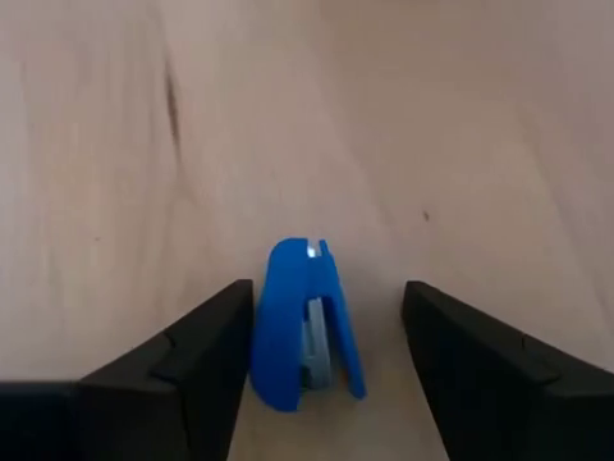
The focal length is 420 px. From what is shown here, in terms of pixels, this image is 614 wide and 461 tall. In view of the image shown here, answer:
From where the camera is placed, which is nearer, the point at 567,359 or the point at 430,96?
the point at 567,359

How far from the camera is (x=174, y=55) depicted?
0.426 feet

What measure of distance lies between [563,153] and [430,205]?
44 millimetres

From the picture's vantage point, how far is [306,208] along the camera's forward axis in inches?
4.69

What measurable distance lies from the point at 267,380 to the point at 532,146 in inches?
3.96

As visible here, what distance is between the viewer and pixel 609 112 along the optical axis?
0.13 m

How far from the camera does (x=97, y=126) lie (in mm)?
124

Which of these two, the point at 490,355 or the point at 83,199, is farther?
the point at 83,199

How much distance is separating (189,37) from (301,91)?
4.1cm

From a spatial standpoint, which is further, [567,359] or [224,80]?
[224,80]

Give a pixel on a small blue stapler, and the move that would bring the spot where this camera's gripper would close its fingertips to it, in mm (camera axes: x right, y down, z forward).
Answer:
(303, 325), offset (-8, 4, -8)

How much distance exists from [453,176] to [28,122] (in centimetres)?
12.9

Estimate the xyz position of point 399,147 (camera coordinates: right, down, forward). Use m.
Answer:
(0.027, -0.024, 0.124)

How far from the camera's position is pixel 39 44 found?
5.13 inches

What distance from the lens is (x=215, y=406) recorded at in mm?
72

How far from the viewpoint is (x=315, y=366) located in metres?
0.10

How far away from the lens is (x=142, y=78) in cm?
12.8

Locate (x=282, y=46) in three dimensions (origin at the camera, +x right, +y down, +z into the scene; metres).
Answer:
(-0.008, -0.058, 0.131)
